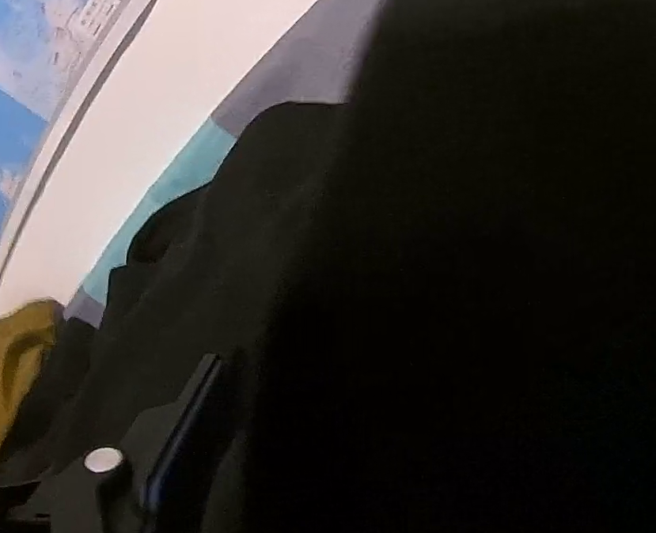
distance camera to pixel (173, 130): 34.3 centimeters
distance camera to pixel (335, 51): 28.9 centimeters
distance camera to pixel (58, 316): 45.6 centimeters
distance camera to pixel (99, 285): 43.2 centimeters
